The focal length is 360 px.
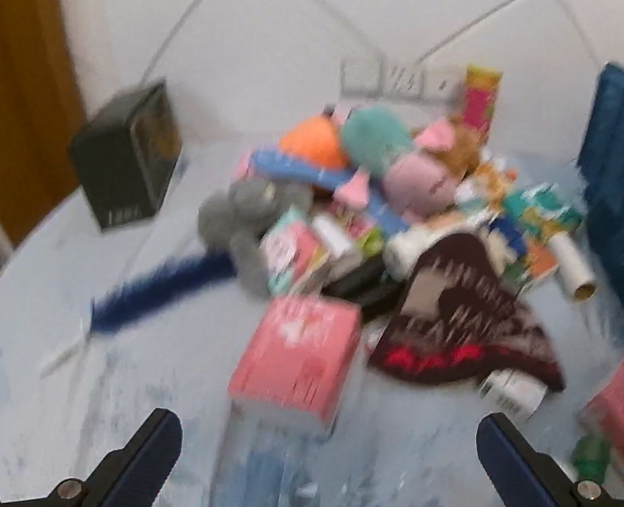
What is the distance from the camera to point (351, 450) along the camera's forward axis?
0.28 m

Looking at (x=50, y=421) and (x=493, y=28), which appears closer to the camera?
(x=50, y=421)

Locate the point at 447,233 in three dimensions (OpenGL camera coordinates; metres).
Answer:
(0.139, 0.023, -0.351)

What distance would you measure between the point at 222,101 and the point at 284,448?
0.71 metres

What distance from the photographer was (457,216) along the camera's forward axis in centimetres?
38.3

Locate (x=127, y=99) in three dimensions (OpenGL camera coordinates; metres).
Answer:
(-0.338, 0.297, -0.559)

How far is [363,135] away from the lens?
0.44 m

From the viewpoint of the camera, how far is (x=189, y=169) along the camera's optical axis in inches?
26.89

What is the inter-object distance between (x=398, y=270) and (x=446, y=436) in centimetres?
17.6

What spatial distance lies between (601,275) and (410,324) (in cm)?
37.2

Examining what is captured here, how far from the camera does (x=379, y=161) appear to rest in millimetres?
440

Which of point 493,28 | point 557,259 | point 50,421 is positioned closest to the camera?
point 50,421

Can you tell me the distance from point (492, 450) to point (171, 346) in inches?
14.10

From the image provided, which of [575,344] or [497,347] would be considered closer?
[497,347]

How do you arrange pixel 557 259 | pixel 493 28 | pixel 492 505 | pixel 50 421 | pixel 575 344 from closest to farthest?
1. pixel 492 505
2. pixel 50 421
3. pixel 575 344
4. pixel 557 259
5. pixel 493 28

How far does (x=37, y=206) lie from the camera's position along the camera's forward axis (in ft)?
2.52

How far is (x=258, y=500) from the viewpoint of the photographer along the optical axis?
245mm

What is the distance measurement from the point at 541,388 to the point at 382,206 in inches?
11.72

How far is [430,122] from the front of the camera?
0.72 metres

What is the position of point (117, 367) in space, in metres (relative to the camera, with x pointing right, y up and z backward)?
(-0.222, -0.120, -0.348)

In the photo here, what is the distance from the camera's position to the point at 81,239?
54.4 cm

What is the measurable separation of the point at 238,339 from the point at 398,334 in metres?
0.17

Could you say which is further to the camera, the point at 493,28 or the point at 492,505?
the point at 493,28
